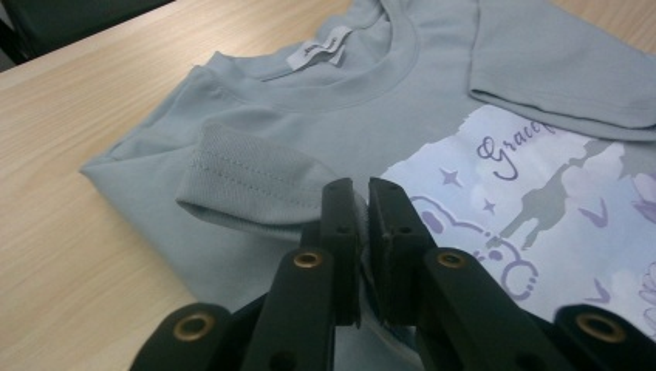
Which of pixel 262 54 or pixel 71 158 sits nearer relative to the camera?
pixel 71 158

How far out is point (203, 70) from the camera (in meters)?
0.215

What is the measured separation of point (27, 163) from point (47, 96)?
2.20 inches

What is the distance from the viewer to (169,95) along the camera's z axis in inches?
8.33

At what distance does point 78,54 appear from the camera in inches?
9.73

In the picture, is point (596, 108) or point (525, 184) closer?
point (525, 184)

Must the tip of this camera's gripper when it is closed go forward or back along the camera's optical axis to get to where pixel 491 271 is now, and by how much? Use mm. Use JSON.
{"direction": "forward", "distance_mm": 47}

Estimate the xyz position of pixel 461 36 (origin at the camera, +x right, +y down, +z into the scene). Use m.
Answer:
(0.101, -0.111, 0.249)

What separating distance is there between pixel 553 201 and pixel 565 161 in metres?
0.033

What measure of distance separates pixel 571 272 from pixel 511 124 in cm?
9.4

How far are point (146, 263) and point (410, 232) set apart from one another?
0.466ft

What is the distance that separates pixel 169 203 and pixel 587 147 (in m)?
0.239

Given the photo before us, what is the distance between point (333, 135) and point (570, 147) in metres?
0.143

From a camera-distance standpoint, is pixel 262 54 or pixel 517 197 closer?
pixel 517 197

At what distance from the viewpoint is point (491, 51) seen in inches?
9.33

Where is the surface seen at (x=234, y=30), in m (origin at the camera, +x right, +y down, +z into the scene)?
(-0.072, -0.122, 0.262)

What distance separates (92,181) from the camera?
0.172 meters

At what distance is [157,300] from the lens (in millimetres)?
157

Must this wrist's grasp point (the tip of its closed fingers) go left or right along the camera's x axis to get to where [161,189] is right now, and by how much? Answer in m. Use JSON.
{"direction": "left", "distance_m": 0.093}

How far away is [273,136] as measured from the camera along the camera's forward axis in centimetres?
20.1

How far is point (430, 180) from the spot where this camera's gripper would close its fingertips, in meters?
0.090

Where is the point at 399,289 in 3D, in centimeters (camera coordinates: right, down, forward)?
(1.7, 2.5, 7.9)

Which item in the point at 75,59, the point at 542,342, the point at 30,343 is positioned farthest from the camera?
the point at 75,59

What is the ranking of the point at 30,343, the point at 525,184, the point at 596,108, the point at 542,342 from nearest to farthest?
the point at 542,342
the point at 30,343
the point at 525,184
the point at 596,108

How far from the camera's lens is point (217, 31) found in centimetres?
26.2

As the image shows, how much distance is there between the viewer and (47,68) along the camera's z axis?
23.9 centimetres

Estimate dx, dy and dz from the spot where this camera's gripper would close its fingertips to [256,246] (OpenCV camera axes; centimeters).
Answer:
(-4.3, 2.2, 4.3)
